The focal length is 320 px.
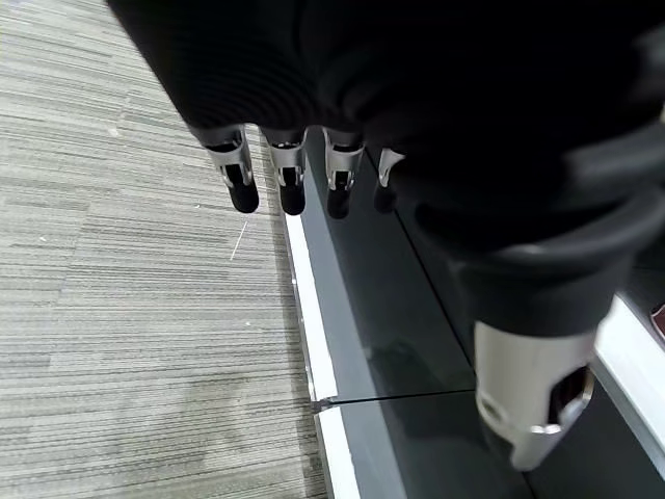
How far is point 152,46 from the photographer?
2.61 inches

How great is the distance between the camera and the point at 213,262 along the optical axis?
755 mm

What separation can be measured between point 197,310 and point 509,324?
0.691 meters

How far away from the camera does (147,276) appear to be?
0.678 meters

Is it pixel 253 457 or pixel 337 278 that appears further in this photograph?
pixel 337 278

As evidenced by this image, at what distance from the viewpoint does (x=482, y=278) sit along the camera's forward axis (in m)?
0.060

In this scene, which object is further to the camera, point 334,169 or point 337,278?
point 337,278

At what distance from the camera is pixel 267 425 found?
569mm

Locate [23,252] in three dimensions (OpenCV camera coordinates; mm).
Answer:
(-618, -31, 620)

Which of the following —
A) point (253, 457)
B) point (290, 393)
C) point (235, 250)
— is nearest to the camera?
point (253, 457)

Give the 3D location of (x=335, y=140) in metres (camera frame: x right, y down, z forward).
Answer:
(-0.002, -0.051, 0.129)

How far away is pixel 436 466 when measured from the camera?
0.470 metres

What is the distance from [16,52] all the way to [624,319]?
64.08 inches

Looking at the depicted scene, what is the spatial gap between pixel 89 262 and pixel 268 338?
1.292ft

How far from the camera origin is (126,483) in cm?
45.9

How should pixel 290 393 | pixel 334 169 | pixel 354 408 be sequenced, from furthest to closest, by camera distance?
pixel 290 393, pixel 354 408, pixel 334 169

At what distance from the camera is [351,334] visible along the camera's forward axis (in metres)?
0.563

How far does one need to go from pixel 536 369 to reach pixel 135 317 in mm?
702

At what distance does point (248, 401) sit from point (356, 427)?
0.225 m

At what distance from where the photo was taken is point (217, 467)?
508 millimetres

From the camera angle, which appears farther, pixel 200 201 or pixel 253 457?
pixel 200 201

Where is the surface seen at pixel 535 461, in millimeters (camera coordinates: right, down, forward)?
(49, 48, 80)

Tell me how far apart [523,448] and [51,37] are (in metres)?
1.721
